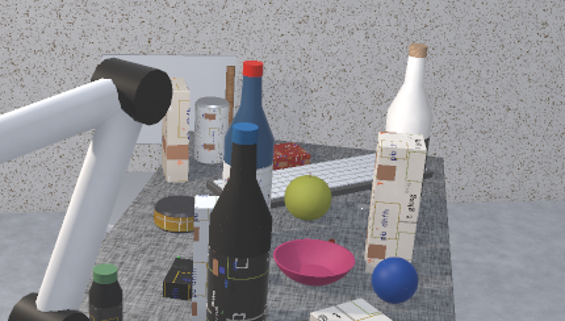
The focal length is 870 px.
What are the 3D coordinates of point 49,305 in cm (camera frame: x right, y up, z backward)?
(-21.0, -13.0, -77.4)

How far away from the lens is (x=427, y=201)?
5.292 feet

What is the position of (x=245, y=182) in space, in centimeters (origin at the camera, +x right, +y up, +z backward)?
(-4.4, -2.5, -101.6)

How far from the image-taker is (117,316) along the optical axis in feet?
3.54

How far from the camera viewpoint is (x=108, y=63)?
0.80 meters

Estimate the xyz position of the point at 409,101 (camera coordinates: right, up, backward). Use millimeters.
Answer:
(209, 96, -1458)

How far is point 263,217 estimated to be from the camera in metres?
1.03

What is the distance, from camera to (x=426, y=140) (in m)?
1.48

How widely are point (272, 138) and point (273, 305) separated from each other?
0.25m

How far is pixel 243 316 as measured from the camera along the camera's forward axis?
3.464 ft

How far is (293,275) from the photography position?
4.121 feet

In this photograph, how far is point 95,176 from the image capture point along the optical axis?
2.566 feet

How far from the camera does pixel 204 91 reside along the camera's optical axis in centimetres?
278.2
